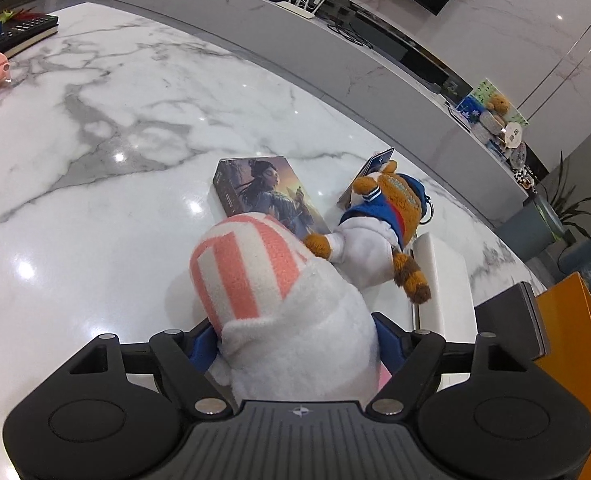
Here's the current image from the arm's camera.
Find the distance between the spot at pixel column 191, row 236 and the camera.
About 173 mm.

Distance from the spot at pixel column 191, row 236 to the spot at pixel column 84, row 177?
About 86 mm.

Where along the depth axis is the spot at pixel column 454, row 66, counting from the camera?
About 1153 mm.

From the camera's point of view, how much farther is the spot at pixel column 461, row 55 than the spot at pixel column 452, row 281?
About 880 mm.

